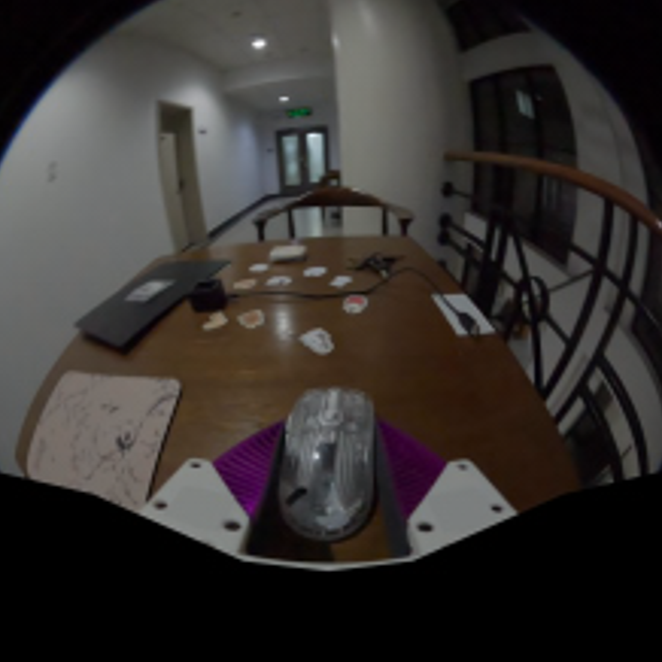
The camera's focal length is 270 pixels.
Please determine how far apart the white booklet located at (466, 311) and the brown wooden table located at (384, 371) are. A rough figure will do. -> 18 centimetres
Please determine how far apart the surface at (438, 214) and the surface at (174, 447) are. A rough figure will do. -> 157 centimetres
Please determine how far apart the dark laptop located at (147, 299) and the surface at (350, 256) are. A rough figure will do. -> 40 centimetres
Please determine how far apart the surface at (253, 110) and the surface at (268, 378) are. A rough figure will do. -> 679 centimetres
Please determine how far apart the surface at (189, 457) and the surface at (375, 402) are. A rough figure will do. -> 17 centimetres
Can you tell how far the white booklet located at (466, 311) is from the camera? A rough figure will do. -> 34 centimetres
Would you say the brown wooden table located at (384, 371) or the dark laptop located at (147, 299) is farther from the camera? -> the dark laptop
